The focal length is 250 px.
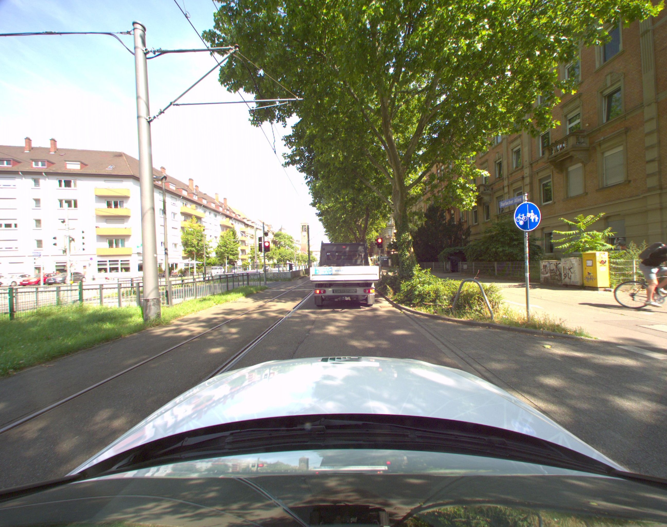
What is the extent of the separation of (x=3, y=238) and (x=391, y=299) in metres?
54.7

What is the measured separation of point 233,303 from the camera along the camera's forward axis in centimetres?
965

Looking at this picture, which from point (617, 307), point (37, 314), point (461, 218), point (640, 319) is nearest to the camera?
point (640, 319)

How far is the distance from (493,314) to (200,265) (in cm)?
5425

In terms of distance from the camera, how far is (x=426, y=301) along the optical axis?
7260 millimetres

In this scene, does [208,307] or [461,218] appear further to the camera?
[461,218]

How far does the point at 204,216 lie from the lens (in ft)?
183

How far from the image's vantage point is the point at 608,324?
5077 mm

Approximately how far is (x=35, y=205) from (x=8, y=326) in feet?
152

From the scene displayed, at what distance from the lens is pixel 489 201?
25.0m

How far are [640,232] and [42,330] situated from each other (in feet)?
76.7

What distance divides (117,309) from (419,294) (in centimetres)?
948

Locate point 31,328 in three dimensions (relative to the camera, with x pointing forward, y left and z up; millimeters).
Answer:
(5949, 7306, -1556)

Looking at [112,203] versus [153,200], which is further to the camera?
[112,203]

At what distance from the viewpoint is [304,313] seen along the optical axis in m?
7.53

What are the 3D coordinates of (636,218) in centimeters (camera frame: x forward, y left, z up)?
(1286, -1537, 223)

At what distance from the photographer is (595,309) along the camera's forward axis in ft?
21.2

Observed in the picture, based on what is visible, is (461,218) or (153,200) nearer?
(153,200)

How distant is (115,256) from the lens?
122 feet

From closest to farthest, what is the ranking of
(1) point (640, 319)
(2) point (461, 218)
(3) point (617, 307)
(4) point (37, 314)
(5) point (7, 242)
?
1. (1) point (640, 319)
2. (3) point (617, 307)
3. (4) point (37, 314)
4. (2) point (461, 218)
5. (5) point (7, 242)

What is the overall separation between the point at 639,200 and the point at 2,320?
1015 inches

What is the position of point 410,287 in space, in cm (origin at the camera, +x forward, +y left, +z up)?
(798, -230, -80)

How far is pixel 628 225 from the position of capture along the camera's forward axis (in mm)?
13220
